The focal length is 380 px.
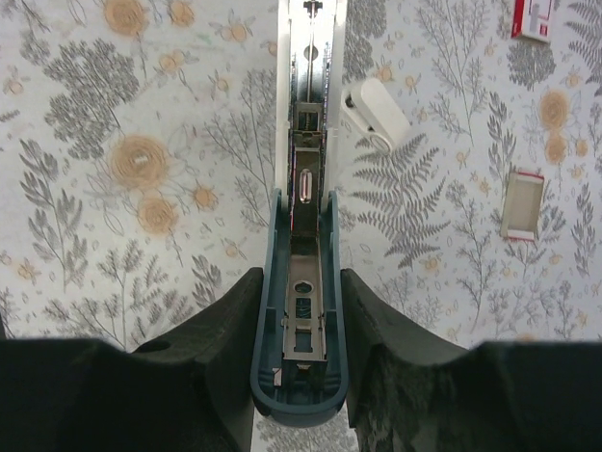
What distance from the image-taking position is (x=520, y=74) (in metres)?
0.379

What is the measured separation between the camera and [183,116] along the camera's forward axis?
11.46 inches

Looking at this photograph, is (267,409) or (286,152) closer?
(267,409)

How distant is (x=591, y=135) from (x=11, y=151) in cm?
54.9

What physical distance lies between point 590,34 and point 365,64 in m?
0.272

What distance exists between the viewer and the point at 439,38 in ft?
1.146

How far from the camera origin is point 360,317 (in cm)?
9.5

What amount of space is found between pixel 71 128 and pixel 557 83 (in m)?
0.459

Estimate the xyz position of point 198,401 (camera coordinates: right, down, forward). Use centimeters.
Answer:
(-1.6, 2.8, 6.0)

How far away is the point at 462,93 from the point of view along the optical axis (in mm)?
362

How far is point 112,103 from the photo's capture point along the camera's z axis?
0.906ft

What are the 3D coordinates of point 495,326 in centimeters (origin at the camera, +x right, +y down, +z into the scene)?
(20.9, 10.7, 39.9)

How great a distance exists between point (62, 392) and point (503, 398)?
1.55 inches

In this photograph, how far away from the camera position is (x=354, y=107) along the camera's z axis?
1.060 ft

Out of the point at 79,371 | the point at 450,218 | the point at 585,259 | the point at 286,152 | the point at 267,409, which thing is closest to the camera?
the point at 79,371

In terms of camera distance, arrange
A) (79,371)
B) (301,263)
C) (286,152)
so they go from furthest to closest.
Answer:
1. (286,152)
2. (301,263)
3. (79,371)

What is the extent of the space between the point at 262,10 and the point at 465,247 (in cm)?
28.7

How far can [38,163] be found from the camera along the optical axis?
0.871 ft

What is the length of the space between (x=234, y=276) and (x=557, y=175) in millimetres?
359

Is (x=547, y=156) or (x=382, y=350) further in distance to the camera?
(x=547, y=156)

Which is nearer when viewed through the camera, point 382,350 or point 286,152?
point 382,350

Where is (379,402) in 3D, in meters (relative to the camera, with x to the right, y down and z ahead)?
(0.015, 0.034, 0.072)

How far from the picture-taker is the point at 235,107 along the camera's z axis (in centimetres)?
30.2
